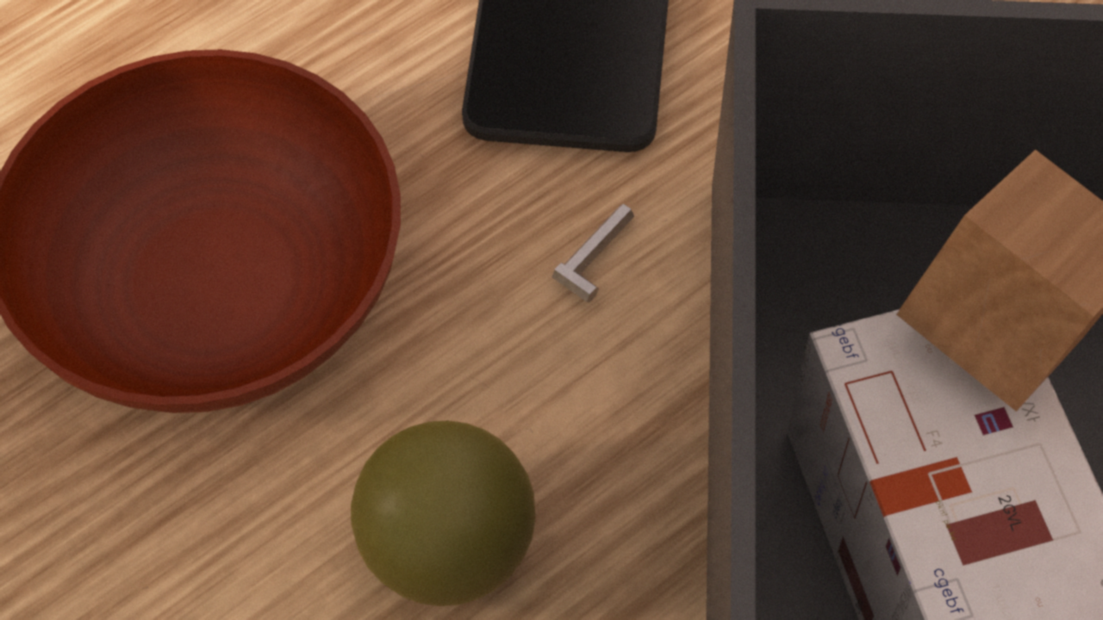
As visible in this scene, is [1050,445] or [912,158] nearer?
[1050,445]

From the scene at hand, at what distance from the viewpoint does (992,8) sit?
633mm

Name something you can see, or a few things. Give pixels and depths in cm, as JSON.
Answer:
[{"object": "cube", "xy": [1015, 281], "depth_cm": 56.7}, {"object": "hex key", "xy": [589, 253], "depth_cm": 72.0}]

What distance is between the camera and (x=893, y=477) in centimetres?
59.3

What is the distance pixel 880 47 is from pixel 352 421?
0.762 ft

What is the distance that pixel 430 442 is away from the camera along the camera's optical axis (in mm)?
623

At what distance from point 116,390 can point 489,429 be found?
0.135 m

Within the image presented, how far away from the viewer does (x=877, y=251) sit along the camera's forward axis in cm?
72.3

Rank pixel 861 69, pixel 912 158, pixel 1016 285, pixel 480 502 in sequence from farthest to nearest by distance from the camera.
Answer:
pixel 912 158, pixel 861 69, pixel 480 502, pixel 1016 285

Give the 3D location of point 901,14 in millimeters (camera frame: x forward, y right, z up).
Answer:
(632, 117, 99)

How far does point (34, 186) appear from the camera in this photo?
2.316 feet

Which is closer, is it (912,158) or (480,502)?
(480,502)

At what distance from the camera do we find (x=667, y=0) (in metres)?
0.778

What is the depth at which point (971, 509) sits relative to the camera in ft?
1.928

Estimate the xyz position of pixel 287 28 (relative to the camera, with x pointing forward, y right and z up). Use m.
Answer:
(0.782, -0.109, 0.117)

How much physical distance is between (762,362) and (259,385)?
0.186m

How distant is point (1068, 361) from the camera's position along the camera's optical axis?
2.294 feet
